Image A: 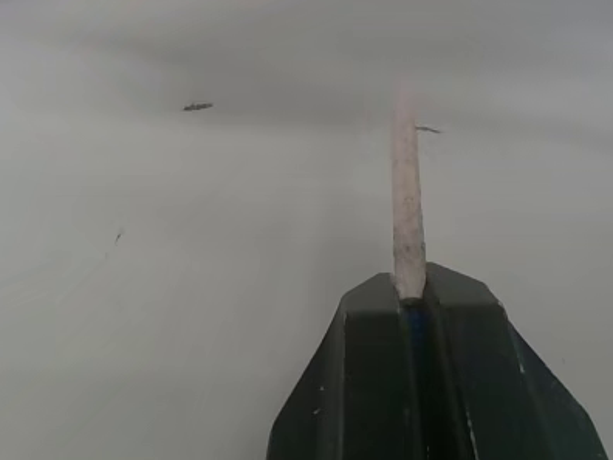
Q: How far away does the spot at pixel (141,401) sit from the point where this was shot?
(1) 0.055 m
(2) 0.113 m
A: 2
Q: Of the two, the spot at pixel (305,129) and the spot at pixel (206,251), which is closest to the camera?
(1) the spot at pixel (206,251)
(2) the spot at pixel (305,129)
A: 1
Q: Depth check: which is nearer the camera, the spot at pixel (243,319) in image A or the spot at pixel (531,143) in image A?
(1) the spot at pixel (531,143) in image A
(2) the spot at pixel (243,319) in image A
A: 2
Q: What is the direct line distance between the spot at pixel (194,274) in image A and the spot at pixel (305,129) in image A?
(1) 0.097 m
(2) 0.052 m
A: 2
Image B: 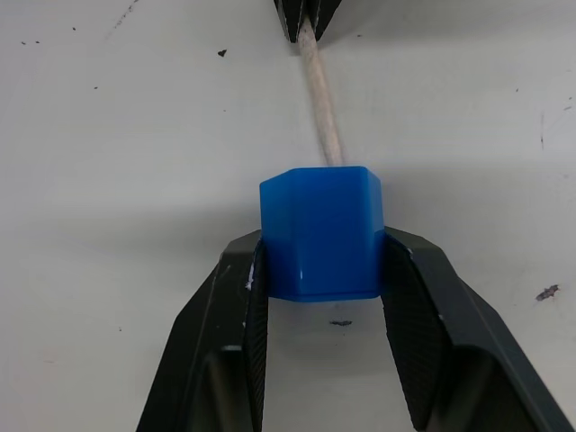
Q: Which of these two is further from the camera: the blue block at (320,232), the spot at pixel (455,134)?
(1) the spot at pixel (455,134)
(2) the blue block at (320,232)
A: 1
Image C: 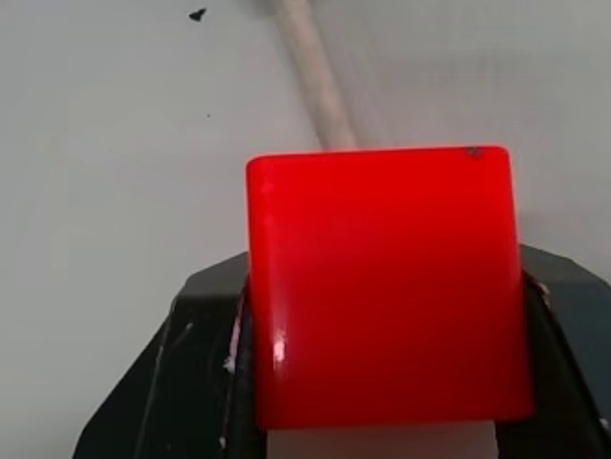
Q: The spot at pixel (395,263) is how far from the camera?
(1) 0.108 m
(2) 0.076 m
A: 2
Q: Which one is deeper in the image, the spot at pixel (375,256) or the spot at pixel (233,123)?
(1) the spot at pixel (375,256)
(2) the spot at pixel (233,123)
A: 2
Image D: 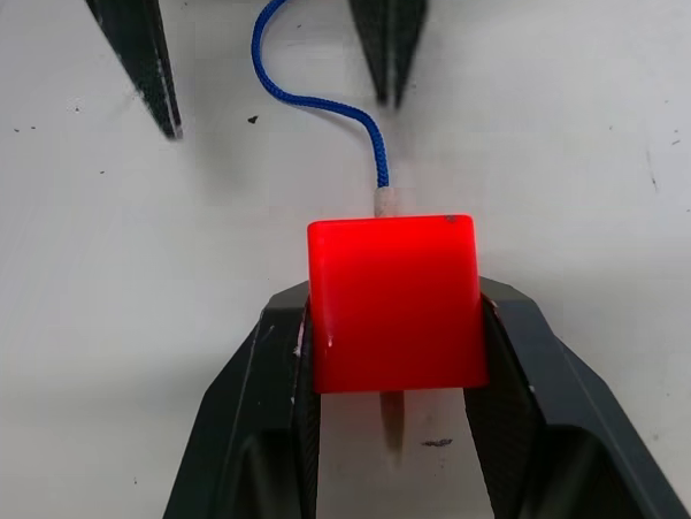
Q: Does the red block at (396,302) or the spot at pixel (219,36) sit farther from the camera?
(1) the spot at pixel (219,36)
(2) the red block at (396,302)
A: 1
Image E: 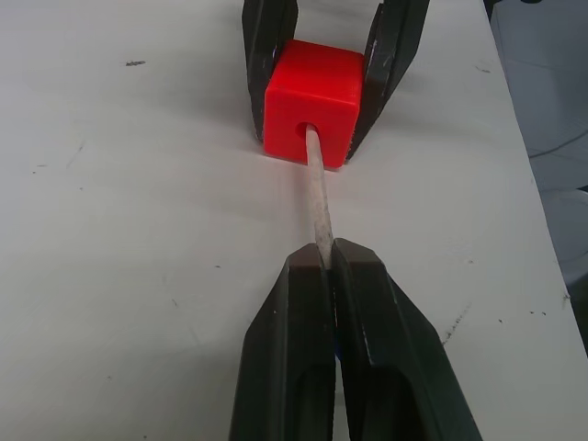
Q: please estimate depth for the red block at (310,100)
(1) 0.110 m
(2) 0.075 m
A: 1
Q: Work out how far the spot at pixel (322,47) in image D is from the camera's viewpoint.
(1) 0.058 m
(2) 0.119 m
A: 2
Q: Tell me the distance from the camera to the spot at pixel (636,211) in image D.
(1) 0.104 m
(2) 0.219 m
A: 1
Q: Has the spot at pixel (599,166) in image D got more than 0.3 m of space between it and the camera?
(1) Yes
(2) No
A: 2
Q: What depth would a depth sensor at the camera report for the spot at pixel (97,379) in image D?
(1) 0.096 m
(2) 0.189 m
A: 1
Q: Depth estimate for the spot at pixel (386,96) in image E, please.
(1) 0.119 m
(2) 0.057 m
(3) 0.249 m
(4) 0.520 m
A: 1
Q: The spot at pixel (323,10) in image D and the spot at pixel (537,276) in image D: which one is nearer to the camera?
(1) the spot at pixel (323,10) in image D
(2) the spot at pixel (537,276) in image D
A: 2
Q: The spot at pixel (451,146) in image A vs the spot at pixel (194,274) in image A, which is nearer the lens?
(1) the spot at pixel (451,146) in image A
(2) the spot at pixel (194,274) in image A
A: 2
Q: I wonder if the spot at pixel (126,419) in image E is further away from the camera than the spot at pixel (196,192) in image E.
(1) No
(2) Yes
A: 1
